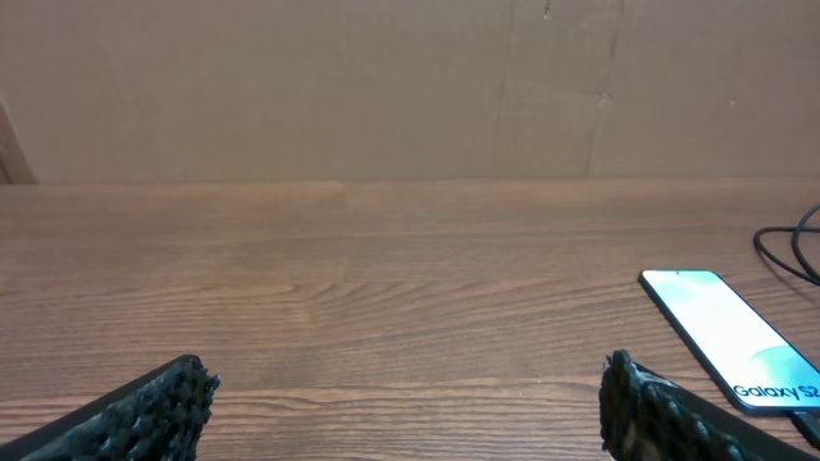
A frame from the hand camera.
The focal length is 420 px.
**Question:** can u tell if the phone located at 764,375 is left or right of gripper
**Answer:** Right

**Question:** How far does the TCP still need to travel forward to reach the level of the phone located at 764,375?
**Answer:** Around 15.2 cm

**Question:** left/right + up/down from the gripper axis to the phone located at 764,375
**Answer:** 25.6 cm to the right; 15.4 cm down

